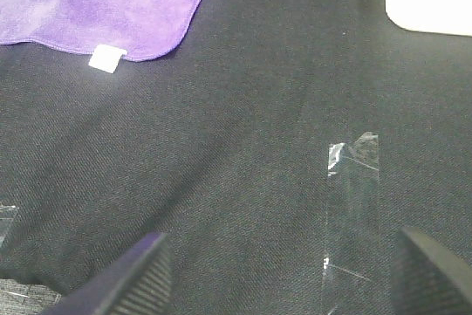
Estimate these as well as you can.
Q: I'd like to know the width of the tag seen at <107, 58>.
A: 1.2 in.
